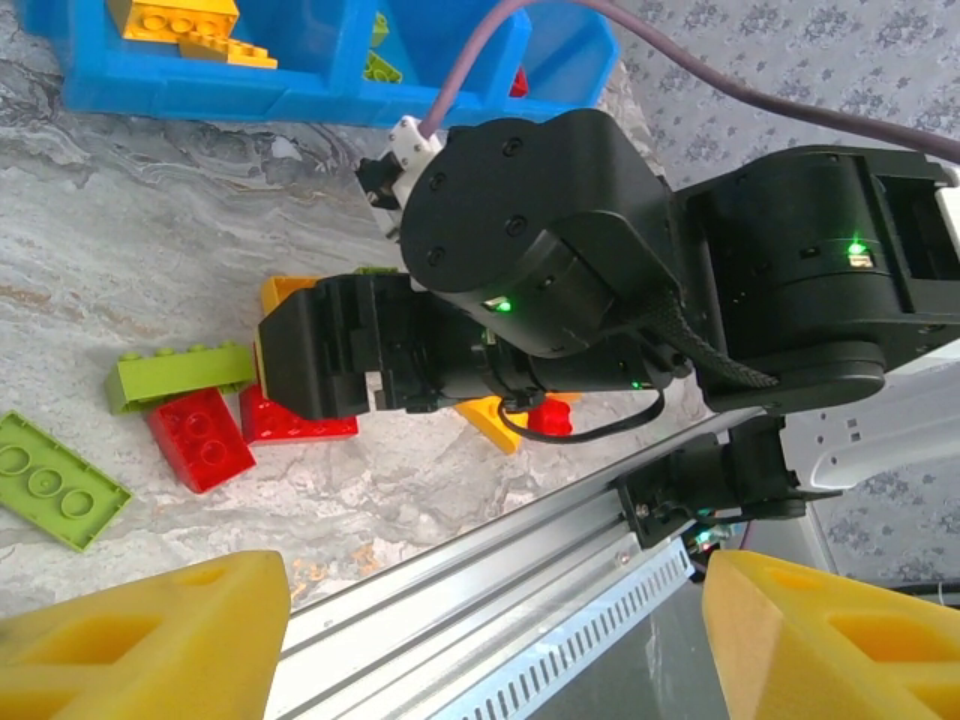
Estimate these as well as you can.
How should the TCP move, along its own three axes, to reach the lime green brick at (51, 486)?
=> Left by 198mm, down by 92mm and forward by 140mm.
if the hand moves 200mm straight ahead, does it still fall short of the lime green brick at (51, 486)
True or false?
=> False.
